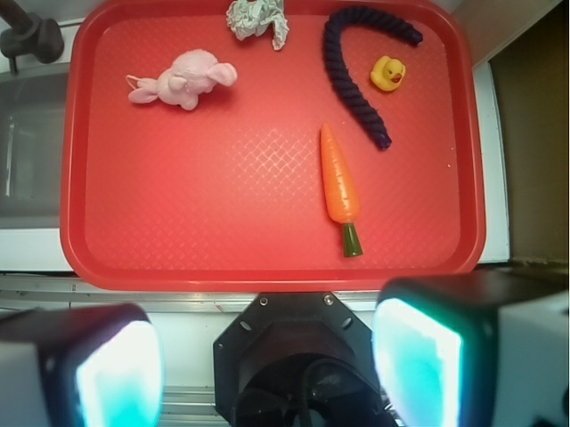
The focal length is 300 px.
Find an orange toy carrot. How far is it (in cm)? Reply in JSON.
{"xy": [338, 187], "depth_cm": 26.9}
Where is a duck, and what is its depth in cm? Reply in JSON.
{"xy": [387, 74], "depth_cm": 27.8}
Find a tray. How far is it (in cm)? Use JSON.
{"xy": [223, 223], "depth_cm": 28.6}
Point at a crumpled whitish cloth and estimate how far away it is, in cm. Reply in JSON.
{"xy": [258, 17], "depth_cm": 27.1}
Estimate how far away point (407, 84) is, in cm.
29.9
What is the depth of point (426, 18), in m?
0.297
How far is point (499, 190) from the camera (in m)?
0.303
